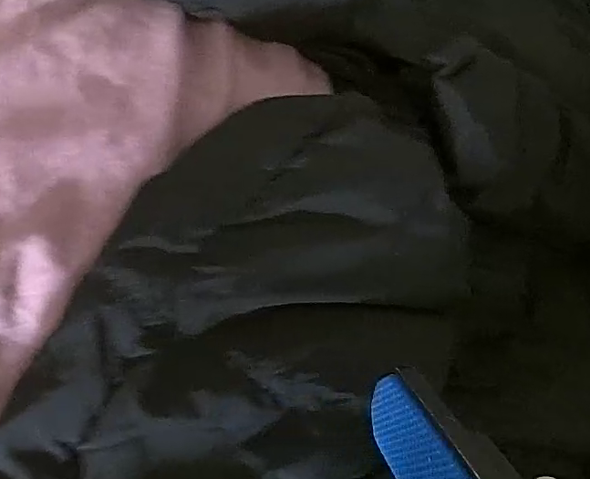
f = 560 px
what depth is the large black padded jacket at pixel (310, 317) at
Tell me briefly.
It's 20.9 cm away.
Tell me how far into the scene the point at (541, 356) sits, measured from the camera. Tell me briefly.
Somewhere near 28.2 cm.
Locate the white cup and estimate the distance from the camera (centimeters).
The camera can't see the white cup from here.
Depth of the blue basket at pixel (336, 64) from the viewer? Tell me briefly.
I'd need a view that shows the blue basket, and this one doesn't.
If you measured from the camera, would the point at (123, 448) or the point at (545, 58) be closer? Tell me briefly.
Pretty sure it's the point at (123, 448).
